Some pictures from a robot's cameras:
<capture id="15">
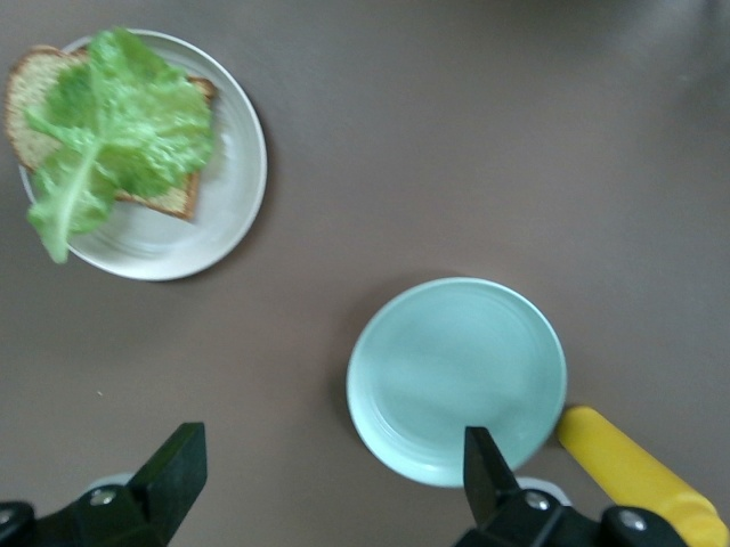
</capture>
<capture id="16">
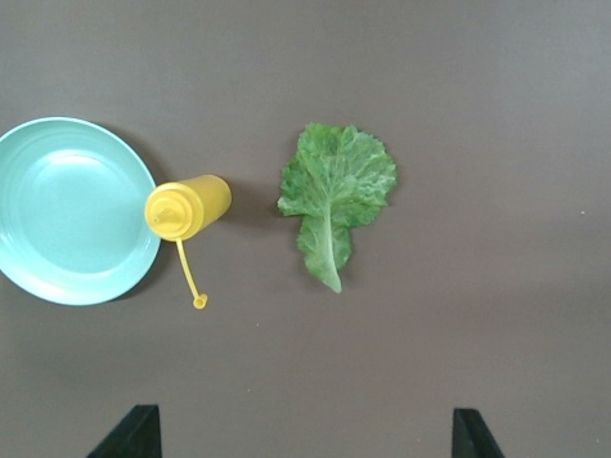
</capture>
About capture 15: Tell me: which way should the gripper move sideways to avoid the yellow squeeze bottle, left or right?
left

